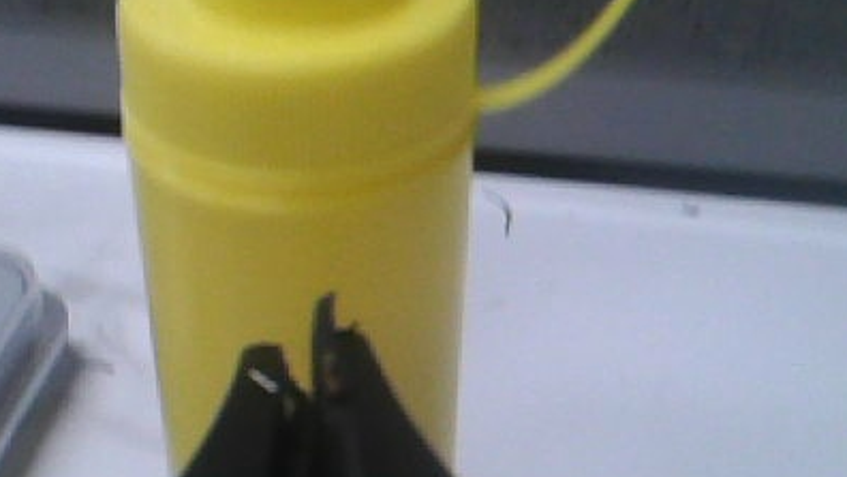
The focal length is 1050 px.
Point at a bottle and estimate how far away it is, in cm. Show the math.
Location: (298, 31)
Endpoints: (123, 93), (476, 75)
Size in pixels = √((476 − 123)² + (93 − 75)²) = 353 px
Real size ≈ 5.8 cm
Depth = focal length × real size ÷ size in pixels = 1050 × 5.8 ÷ 353 = 17.3 cm
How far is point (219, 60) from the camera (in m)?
0.16
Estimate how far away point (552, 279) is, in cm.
37.2
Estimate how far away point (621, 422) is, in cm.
31.4
